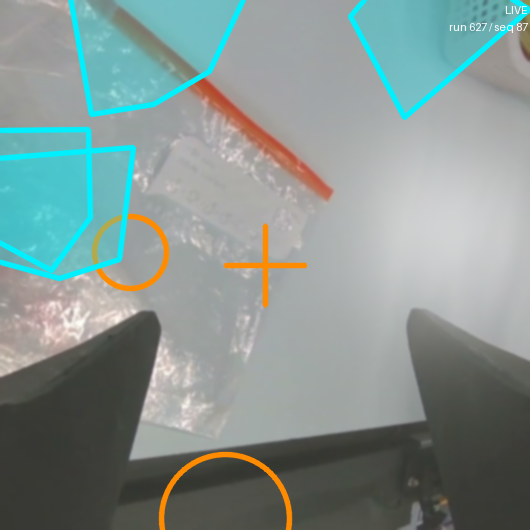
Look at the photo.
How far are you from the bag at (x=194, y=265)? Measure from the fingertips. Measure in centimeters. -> 21.6 cm
